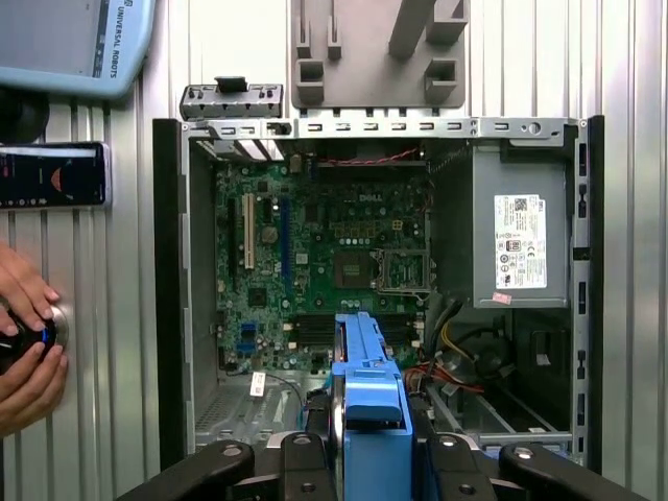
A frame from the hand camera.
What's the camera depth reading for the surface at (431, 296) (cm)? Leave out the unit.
49.2
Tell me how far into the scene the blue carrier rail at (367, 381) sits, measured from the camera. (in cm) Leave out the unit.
14.2
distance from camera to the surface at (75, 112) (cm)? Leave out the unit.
49.6
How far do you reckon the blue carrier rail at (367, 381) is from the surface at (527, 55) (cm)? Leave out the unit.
50.5
